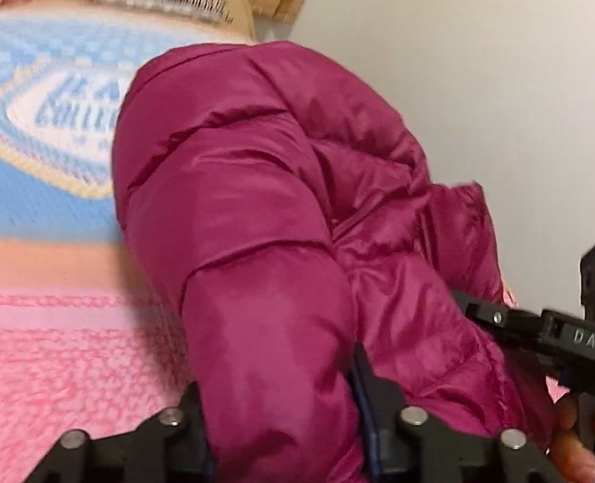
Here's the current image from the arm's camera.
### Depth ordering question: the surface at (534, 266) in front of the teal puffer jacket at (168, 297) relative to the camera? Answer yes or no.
I can't spot any teal puffer jacket.

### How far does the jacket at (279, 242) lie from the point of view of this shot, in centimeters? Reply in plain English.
9.7 cm from the camera.

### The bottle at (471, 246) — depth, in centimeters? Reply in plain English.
I don't see a bottle.

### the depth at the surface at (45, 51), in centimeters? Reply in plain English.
38.8 cm, roughly.

